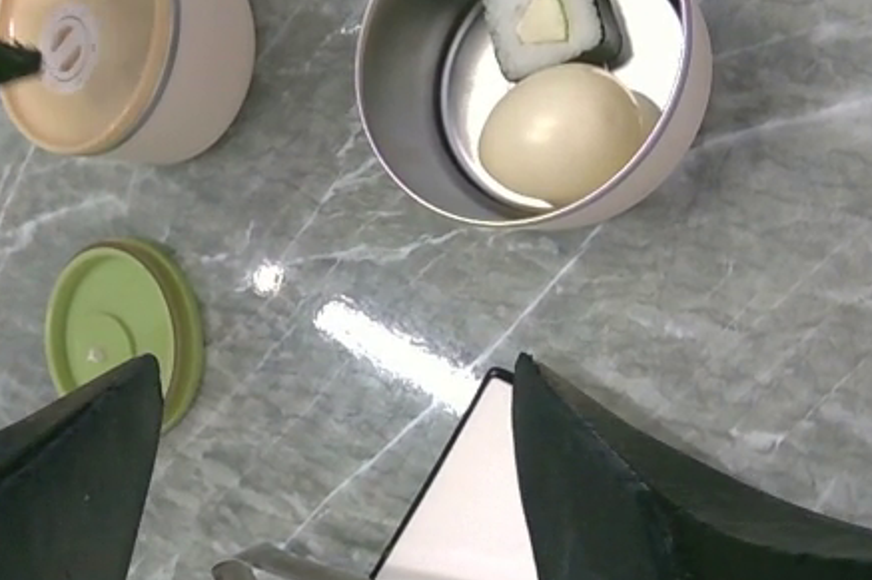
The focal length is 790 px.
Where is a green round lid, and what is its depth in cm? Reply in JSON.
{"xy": [120, 303], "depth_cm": 43.4}
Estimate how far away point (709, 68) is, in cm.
26.7
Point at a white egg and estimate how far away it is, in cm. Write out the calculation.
Location: (559, 134)
Opposite edges: (518, 192), (608, 72)
Size in the image = √((608 - 518)² + (192 - 72)²) = 150 px
True size ≈ 5.1 cm
Distance from the camera = focal length · true size / size in the image = 790 · 5.1 / 150 = 26.9 cm
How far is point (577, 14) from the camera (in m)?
0.282
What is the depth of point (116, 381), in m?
0.127
